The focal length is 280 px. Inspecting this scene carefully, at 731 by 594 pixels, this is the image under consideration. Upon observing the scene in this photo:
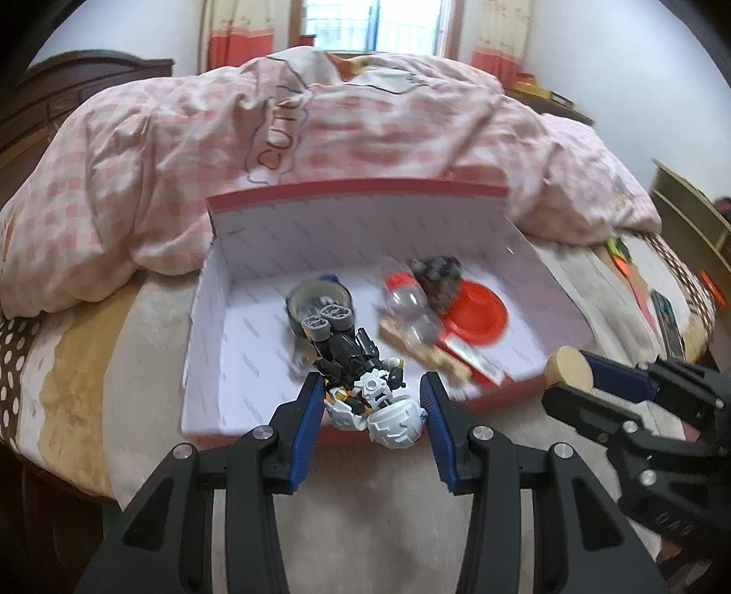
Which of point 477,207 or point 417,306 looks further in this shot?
point 477,207

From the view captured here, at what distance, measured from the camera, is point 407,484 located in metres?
0.147

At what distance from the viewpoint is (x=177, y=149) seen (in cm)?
19.4

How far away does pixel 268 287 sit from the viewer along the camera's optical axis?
0.242 meters

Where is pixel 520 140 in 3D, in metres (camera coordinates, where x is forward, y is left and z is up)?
(0.281, -0.195, 0.217)

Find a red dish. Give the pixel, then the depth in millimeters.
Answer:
(480, 313), 221 millimeters

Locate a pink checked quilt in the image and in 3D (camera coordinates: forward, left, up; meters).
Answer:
[320, 133], at (0.243, 0.052, 0.176)

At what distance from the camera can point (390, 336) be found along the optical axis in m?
0.211

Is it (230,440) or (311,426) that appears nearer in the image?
(311,426)

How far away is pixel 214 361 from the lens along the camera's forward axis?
17.8 centimetres

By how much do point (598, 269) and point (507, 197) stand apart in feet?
0.756

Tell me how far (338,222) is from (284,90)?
18.6 cm

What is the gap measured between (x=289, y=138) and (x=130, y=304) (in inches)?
10.17

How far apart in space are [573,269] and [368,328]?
306 millimetres

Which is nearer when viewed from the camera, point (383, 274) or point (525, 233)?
point (383, 274)

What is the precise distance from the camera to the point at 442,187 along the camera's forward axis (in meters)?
0.223

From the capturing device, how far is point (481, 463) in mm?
68

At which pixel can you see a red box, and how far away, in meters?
[347,188], 0.206 meters

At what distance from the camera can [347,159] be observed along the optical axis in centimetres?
25.3

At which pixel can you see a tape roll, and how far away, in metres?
[320, 297], 0.212 metres

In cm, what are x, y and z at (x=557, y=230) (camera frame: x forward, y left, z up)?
(33.2, -27.2, 11.1)
